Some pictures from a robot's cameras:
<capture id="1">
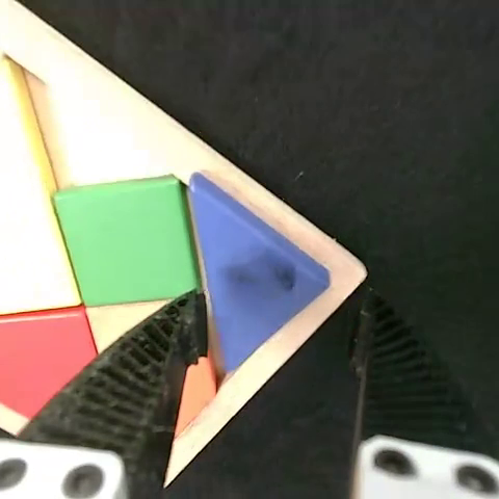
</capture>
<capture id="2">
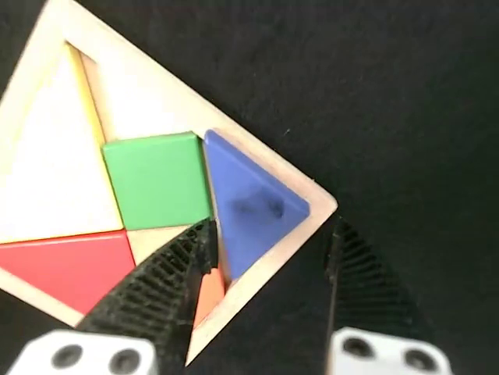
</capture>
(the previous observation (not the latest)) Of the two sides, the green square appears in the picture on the left.
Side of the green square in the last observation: left.
